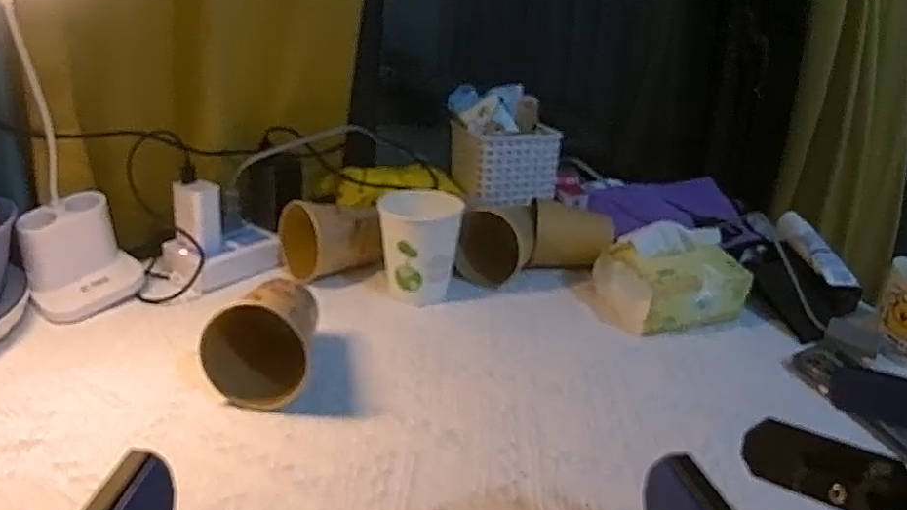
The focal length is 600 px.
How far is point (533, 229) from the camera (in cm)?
54.6
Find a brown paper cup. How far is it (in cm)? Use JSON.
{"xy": [254, 349], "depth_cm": 39.4}
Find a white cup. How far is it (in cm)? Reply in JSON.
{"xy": [421, 222], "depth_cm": 46.5}
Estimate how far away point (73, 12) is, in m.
0.400
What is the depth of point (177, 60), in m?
0.498
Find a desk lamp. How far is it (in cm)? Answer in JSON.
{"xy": [75, 266], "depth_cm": 46.8}
